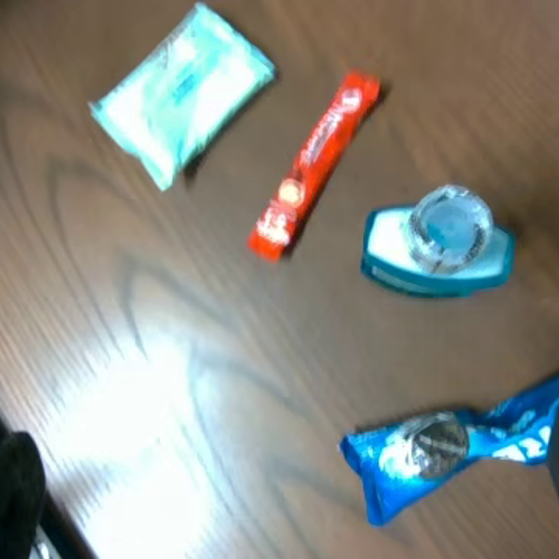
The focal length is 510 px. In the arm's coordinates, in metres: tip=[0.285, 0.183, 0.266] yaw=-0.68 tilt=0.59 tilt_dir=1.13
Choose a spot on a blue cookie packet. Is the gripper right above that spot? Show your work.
Blue cookie packet: pixel (406, 455)
Going straight down, the gripper lands at: (340, 381)
Error right in the image ≈ 0.041 m
Error up in the image ≈ -0.045 m
Image right, in the arm's axes = (cos(yaw), sin(yaw)) = (cos(-0.68), sin(-0.68)) = (0.778, -0.629)
Image up, in the arm's axes = (-sin(yaw), cos(yaw)) = (0.629, 0.778)
Move = error right × image right + error up × image up = 0.041 × (0.778, -0.629) + (-0.045) × (0.629, 0.778) = (0.004, -0.061) m
Target = tip + move = (0.285, 0.183) + (0.004, -0.061) = (0.289, 0.122) m
Length of the move = √(0.004² + (-0.061)²) = 0.061 m
Lined up (within 0.02 m)? 0.061 ≥ 0.02, so no
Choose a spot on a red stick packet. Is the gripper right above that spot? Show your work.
Red stick packet: pixel (272, 238)
Going straight down, the gripper lands at: (340, 381)
Error right in the image ≈ -0.049 m
Error up in the image ≈ 0.103 m
Image right, in the arm's axes = (cos(yaw), sin(yaw)) = (cos(-0.68), sin(-0.68)) = (0.778, -0.629)
Image up, in the arm's axes = (-sin(yaw), cos(yaw)) = (0.629, 0.778)
Move = error right × image right + error up × image up = -0.049 × (0.778, -0.629) + 0.103 × (0.629, 0.778) = (0.027, 0.111) m
Target = tip + move = (0.285, 0.183) + (0.027, 0.111) = (0.312, 0.294) m
Length of the move = √(0.027² + 0.111²) = 0.114 m
Lined up (within 0.02 m)? 0.114 ≥ 0.02, so no
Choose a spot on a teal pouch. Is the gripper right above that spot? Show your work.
Teal pouch: pixel (182, 93)
Going straight down, the gripper lands at: (340, 381)
Error right in the image ≈ -0.115 m
Error up in the image ≈ 0.213 m
Image right, in the arm's axes = (cos(yaw), sin(yaw)) = (cos(-0.68), sin(-0.68)) = (0.778, -0.629)
Image up, in the arm's axes = (-sin(yaw), cos(yaw)) = (0.629, 0.778)
Move = error right × image right + error up × image up = -0.115 × (0.778, -0.629) + 0.213 × (0.629, 0.778) = (0.045, 0.238) m
Target = tip + move = (0.285, 0.183) + (0.045, 0.238) = (0.330, 0.421) m
Length of the move = √(0.045² + 0.238²) = 0.242 m
Lined up (within 0.02 m)? 0.242 ≥ 0.02, so no
